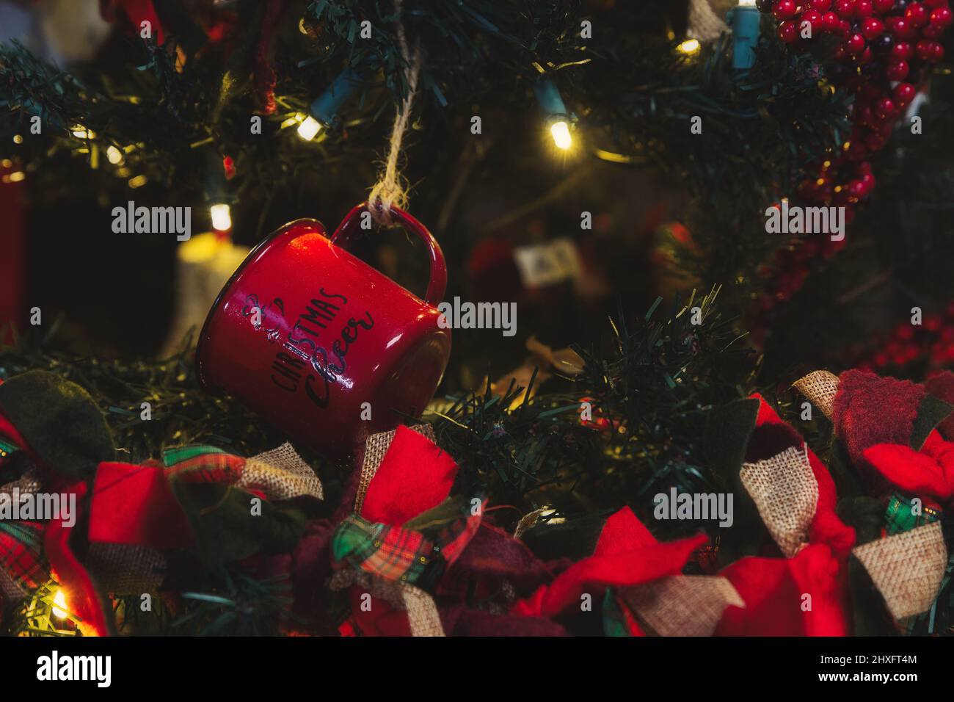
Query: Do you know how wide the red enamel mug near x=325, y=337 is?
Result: around 0.071 m
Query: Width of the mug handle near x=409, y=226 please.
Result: around 0.025 m
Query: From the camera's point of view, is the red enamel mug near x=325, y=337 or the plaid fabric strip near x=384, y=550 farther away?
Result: the red enamel mug
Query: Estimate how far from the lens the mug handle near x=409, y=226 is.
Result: around 0.299 m
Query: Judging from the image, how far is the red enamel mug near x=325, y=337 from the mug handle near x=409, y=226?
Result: around 0.044 m
